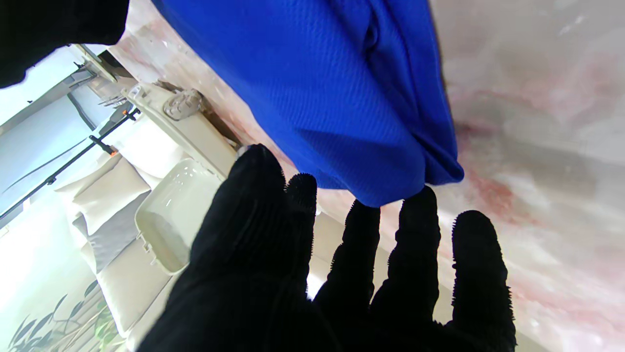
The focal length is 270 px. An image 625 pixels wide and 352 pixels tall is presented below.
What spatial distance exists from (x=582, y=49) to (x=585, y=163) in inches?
1.94

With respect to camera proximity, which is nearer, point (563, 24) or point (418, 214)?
point (563, 24)

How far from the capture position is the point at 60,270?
2.225 feet

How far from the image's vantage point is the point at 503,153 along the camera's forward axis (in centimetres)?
12.7

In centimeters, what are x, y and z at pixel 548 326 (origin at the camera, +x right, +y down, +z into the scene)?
(21.7, 13.6, 24.4)

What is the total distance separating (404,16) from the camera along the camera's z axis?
103mm

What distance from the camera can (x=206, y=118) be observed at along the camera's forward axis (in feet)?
1.486

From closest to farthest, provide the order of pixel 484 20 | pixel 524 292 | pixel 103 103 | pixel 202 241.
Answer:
1. pixel 202 241
2. pixel 484 20
3. pixel 524 292
4. pixel 103 103

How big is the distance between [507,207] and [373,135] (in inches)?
3.93

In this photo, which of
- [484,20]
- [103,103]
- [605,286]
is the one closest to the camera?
[484,20]

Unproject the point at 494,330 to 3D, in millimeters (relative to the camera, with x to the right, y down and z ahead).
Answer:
(62, 52, 91)

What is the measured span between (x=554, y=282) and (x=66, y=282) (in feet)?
3.027

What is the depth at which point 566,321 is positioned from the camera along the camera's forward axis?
8.54 inches

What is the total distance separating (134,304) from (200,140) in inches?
12.79

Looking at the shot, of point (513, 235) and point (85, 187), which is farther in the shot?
point (85, 187)

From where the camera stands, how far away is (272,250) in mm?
65

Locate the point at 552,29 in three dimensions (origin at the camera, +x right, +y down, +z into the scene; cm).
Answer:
(7.2, -4.6, 7.9)

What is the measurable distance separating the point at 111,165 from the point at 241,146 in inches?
22.64

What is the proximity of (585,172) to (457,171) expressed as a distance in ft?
0.155

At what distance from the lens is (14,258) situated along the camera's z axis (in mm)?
749

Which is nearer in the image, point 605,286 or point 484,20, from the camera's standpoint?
point 484,20

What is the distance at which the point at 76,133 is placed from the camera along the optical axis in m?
2.127

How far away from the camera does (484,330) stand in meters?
0.092
